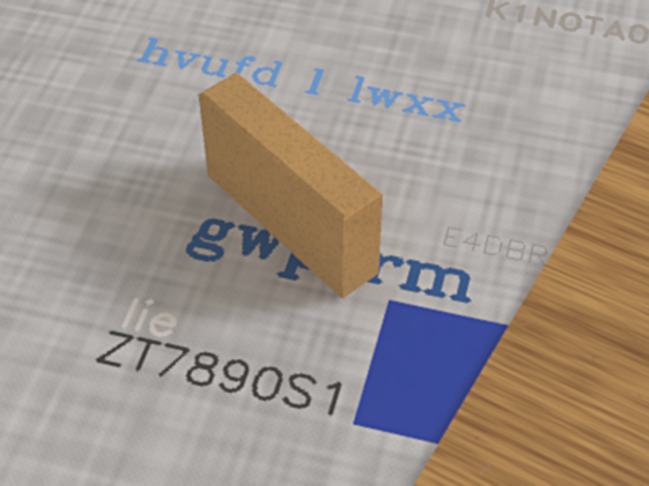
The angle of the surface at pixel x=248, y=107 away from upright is 90°.
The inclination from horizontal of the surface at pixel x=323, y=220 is 90°.
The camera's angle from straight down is 39°.
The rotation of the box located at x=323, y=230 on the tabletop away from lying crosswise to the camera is 49°.
